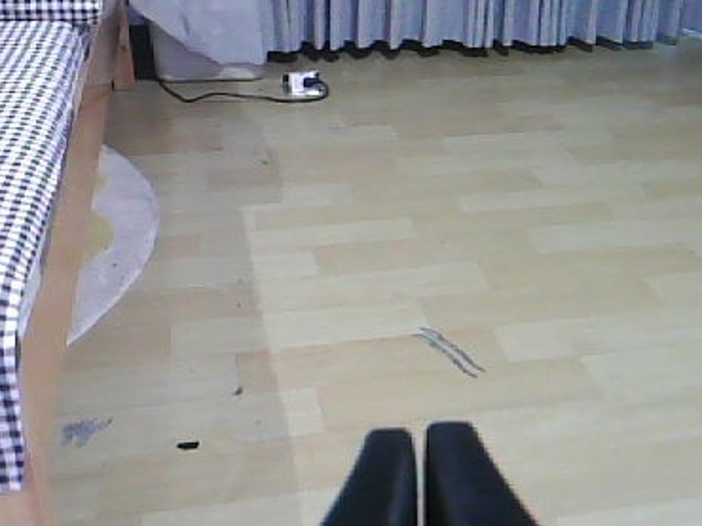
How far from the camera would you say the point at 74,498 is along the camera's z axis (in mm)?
1397

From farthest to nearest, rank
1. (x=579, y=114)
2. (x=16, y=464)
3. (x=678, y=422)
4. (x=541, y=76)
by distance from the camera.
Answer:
(x=541, y=76) → (x=579, y=114) → (x=678, y=422) → (x=16, y=464)

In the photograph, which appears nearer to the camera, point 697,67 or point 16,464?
point 16,464

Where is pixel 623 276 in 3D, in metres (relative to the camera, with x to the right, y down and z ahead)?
(0.579, 0.029, 1.967)

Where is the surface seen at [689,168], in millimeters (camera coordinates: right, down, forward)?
(901, -252, 2450)

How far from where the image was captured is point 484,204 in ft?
7.40

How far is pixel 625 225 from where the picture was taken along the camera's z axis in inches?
85.45

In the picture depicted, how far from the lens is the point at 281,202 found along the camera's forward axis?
7.409ft

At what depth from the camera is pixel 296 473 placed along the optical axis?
4.721 feet

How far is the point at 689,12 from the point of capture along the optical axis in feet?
10.95

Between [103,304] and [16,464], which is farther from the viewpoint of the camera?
[103,304]

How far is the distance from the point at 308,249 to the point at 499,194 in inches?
21.33

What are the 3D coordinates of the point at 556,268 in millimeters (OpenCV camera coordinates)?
(442, 13, 1990)

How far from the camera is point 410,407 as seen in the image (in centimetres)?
158.4

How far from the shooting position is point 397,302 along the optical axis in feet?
6.14

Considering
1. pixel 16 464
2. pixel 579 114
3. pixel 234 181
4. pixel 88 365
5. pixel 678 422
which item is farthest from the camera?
pixel 579 114

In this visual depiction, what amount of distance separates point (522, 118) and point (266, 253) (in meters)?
1.06

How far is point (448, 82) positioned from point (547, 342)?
1454 mm

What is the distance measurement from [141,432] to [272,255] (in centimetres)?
60.5

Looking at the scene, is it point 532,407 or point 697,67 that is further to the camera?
point 697,67

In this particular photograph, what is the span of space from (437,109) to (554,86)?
1.489ft

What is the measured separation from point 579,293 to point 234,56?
150.3cm

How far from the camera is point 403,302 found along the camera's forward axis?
1.87m
